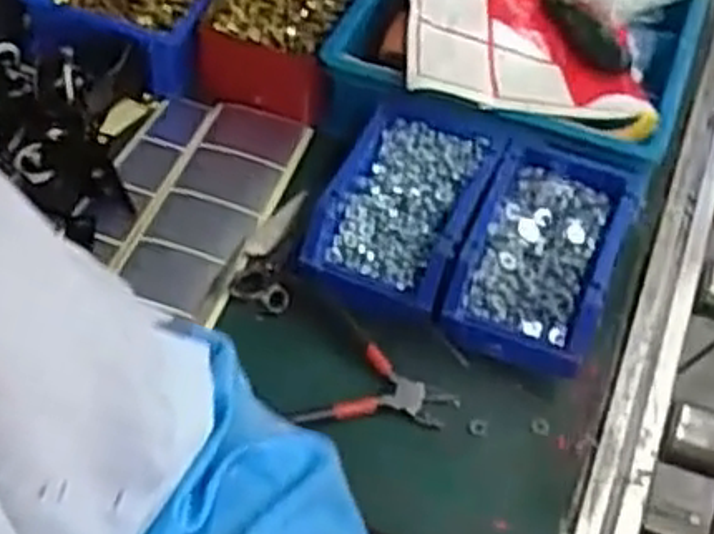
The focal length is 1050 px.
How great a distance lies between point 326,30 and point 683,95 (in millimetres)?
312

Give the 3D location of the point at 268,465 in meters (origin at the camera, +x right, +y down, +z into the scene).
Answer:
(-0.029, 0.065, 0.348)

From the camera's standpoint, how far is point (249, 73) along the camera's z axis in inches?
34.30

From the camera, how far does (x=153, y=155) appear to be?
872 mm

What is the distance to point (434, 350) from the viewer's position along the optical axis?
73.1 centimetres

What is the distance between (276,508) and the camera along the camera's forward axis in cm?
33.5

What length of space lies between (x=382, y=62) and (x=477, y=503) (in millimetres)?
344

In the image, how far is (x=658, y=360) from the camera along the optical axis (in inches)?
30.86

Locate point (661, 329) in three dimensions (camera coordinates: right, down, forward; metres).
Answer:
(0.237, 0.048, 0.809)

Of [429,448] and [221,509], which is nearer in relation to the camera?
[221,509]

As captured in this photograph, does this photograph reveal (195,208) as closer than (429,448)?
No

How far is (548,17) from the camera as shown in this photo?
0.88 m

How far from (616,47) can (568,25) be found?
0.05 m

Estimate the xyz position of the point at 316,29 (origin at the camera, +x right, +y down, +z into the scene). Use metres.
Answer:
(-0.036, -0.209, 0.921)

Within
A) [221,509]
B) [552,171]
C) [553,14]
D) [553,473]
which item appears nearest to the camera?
[221,509]

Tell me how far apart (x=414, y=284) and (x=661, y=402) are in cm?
20.5

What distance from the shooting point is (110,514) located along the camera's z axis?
30.0cm

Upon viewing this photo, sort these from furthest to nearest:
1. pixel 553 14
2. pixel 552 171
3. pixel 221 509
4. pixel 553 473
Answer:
pixel 553 14
pixel 552 171
pixel 553 473
pixel 221 509

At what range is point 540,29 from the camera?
0.88 metres

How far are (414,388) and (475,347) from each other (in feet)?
0.19

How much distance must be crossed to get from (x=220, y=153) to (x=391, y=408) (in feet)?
0.89

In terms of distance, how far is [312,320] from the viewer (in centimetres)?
75.1

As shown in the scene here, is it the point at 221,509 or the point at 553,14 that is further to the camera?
the point at 553,14
